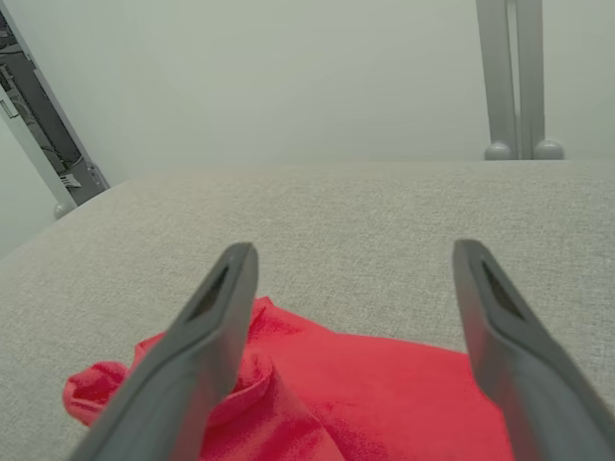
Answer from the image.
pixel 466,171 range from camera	0.433m
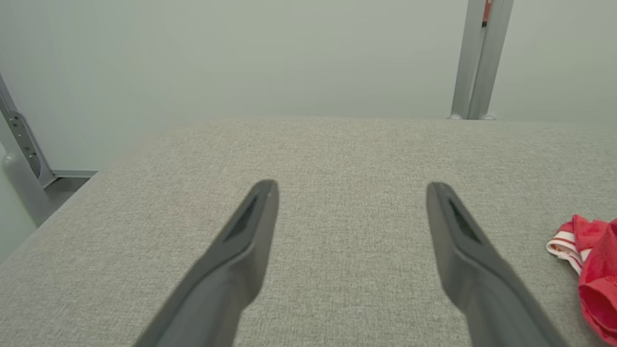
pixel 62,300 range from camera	0.268m
